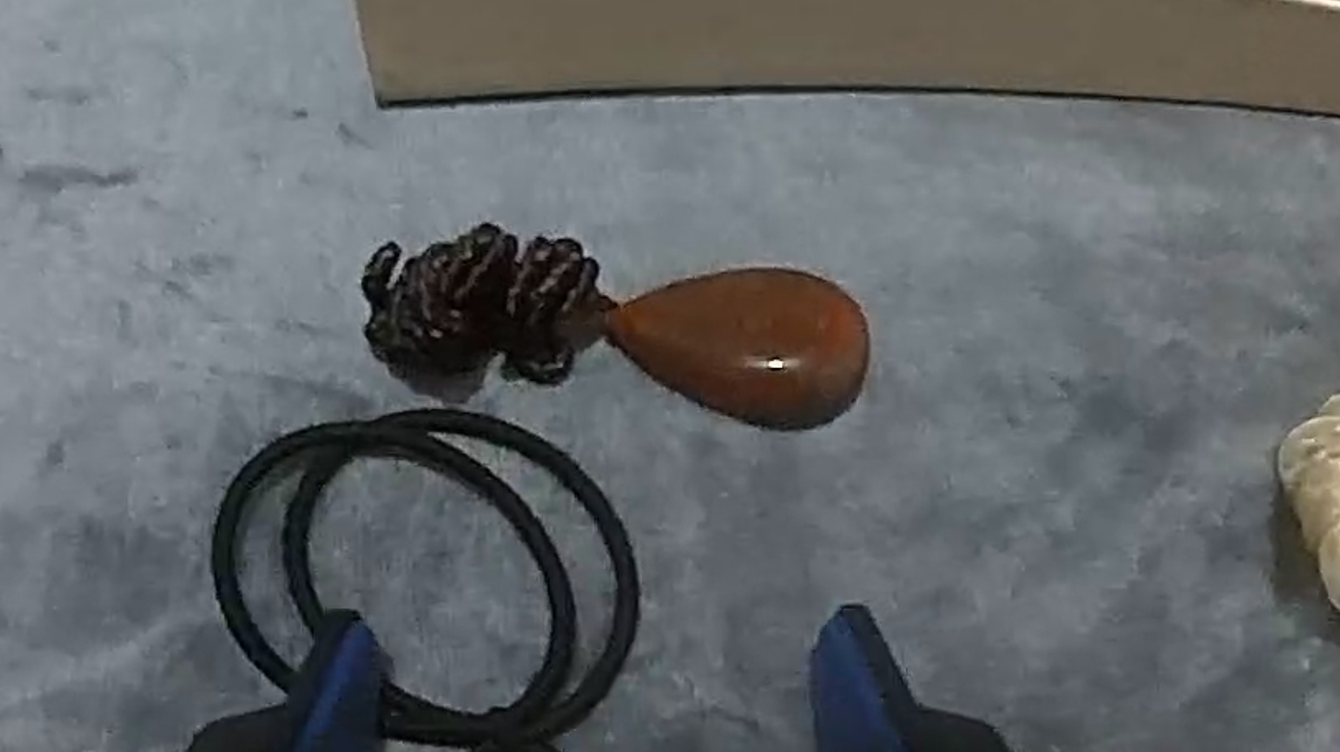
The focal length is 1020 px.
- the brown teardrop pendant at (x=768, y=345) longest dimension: 4 cm
